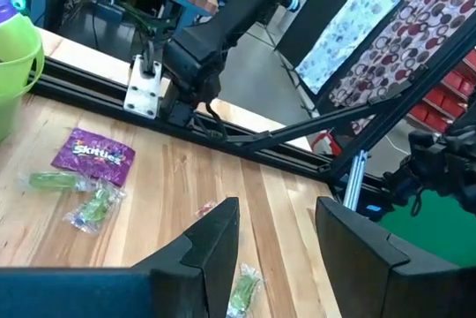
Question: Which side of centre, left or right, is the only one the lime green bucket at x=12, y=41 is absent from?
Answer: Right.

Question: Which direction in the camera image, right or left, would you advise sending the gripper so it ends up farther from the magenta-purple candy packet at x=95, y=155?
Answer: Right.

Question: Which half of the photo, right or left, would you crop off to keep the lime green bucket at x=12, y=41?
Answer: Right.

